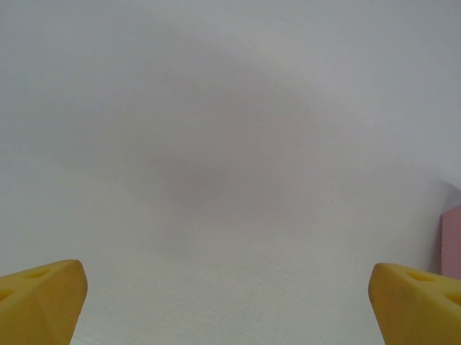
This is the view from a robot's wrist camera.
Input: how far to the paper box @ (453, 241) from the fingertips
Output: 26.7 cm away.
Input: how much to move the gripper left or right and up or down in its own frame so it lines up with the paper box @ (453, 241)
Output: The gripper should go 20.5 cm to the right and 9.9 cm down.
